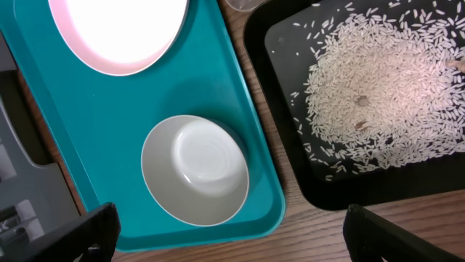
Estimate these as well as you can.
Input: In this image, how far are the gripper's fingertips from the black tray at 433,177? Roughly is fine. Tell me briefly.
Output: I estimate 8 inches.
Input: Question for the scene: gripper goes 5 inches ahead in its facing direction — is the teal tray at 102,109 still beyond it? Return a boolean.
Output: true
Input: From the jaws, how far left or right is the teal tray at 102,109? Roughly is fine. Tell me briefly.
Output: For the teal tray at 102,109: 7 inches left.
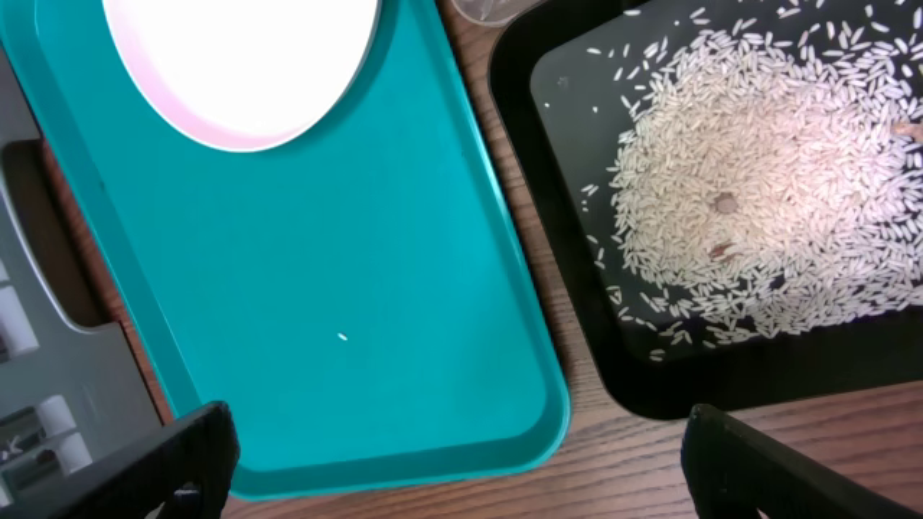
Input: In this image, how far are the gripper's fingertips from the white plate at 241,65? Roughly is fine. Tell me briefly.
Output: I estimate 11 inches.
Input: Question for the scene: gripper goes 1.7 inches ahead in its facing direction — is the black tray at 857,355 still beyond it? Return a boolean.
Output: true
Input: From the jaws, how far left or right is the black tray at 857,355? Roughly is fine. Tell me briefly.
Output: For the black tray at 857,355: 7 inches right.
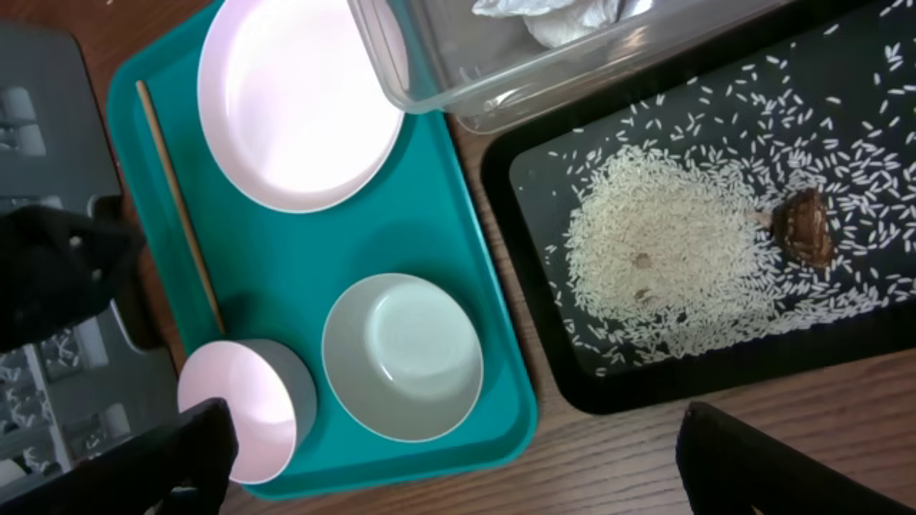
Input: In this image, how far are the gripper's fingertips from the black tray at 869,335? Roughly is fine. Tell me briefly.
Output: I estimate 12 inches.
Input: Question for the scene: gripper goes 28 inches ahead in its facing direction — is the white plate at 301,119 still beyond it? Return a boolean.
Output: false
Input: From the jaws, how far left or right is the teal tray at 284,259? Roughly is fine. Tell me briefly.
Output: For the teal tray at 284,259: 6 inches left.
